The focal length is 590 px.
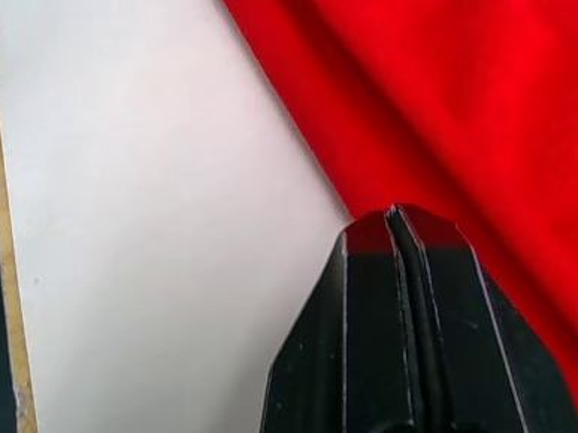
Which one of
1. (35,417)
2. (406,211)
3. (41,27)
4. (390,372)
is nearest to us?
(390,372)

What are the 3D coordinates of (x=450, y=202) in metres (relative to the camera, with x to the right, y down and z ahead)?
(0.040, -0.003, 0.142)

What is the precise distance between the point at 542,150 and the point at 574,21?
0.202ft

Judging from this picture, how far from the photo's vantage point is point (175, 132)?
0.543 feet

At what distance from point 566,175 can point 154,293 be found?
10.6cm

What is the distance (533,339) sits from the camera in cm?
6.5

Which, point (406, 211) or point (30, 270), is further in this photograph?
point (30, 270)

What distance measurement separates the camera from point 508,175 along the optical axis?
140mm

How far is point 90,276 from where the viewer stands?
5.73 inches

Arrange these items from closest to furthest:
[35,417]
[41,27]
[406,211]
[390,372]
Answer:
[390,372] < [406,211] < [35,417] < [41,27]

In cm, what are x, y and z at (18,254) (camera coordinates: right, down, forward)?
(-6.4, 0.9, 14.8)

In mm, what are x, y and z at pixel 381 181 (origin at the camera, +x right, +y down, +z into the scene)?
(23, -9, 141)

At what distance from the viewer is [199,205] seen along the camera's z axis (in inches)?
6.08

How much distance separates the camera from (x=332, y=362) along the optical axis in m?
0.064

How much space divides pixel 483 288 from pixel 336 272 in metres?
0.018

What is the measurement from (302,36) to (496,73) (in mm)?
58

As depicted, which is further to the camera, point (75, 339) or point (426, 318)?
point (75, 339)

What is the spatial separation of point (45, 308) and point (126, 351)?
0.022 m

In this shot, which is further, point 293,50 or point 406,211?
point 293,50

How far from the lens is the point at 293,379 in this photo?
0.064m

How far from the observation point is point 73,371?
0.443 ft

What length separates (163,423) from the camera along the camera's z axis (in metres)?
0.130

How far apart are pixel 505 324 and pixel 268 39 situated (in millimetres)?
133
